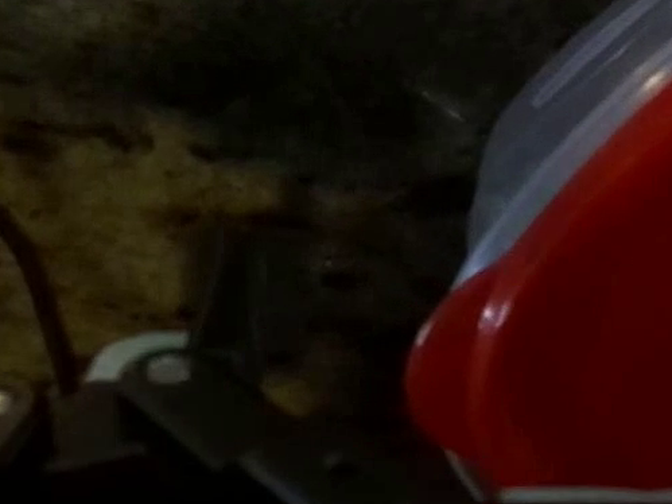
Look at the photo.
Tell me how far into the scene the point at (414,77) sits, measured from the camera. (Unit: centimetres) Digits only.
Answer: 25.2
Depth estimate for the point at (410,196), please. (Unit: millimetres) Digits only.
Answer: 270
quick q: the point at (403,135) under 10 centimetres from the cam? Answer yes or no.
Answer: No.
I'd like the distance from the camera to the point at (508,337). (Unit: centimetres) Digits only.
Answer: 18.1
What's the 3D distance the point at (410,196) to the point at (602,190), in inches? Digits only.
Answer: 3.9
